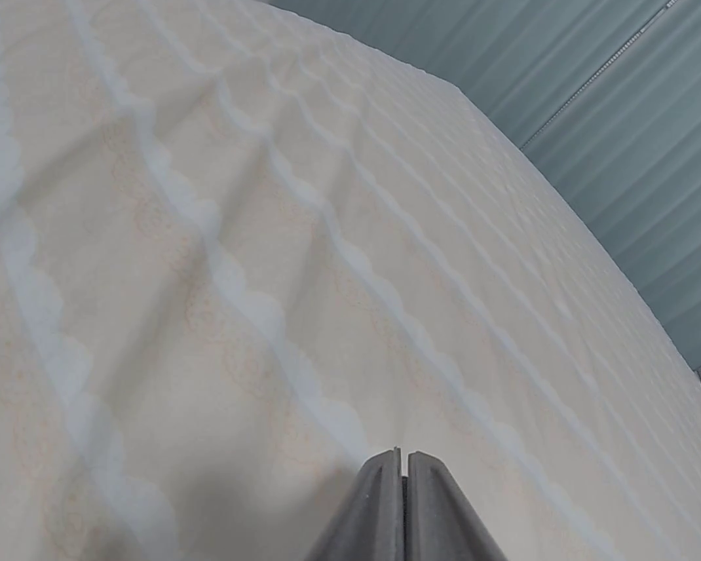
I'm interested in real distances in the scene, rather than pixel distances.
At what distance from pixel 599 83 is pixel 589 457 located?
1358 millimetres

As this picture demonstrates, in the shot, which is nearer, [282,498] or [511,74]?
[282,498]

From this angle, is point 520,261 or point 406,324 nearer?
point 406,324

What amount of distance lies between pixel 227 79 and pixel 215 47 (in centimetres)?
7.5

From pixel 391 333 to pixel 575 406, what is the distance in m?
0.192

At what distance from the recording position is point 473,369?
20.0cm

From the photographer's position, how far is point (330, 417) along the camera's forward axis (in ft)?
0.440

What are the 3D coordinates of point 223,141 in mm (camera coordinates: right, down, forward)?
(-80, -86, 201)

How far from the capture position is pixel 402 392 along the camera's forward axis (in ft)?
0.529

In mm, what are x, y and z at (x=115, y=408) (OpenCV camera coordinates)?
(-77, 40, 96)

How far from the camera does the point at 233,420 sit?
11.4cm

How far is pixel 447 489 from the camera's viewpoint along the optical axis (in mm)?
69

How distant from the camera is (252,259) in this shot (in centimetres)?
16.1

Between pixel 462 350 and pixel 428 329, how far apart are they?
2.9 cm

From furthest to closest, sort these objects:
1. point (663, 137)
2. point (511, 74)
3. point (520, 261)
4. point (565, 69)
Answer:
point (511, 74) > point (565, 69) > point (663, 137) > point (520, 261)

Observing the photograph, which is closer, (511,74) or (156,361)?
(156,361)

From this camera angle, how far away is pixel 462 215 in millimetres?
332

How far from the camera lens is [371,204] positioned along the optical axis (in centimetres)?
24.8

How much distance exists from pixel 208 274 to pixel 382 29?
5.841 feet

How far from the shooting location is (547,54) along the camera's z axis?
1030 mm

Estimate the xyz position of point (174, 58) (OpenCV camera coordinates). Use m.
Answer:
(-0.146, -0.175, 0.233)

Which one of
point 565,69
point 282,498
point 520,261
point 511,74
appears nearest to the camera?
point 282,498

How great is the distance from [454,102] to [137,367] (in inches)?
35.25
